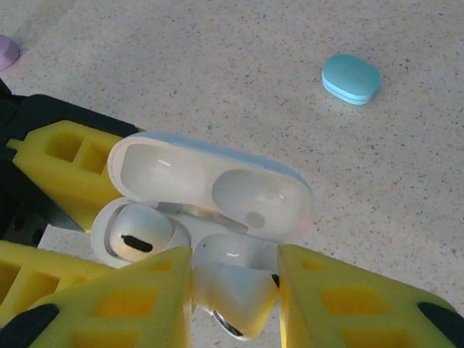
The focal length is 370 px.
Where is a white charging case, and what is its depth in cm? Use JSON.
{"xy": [210, 185], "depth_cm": 10.2}
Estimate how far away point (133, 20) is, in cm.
48.9
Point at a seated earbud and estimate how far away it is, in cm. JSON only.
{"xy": [135, 235], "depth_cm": 9.9}
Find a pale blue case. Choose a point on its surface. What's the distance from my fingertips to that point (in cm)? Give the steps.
Where the fingertips would meet: at (234, 265), depth ≈ 9.3 cm
Pale blue case: at (351, 79), depth ≈ 36.5 cm
Forward = object depth − fingertip depth = 36.5 − 9.3 = 27.2 cm
Right of the fingertips ≈ 11.9 cm
Down from the fingertips ≈ -8.2 cm
Total distance = √(forward² + right² + down²) = √(27.2² + 11.9² + (-8.2)²) = 30.8 cm
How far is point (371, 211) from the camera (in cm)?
33.8
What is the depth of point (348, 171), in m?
0.36
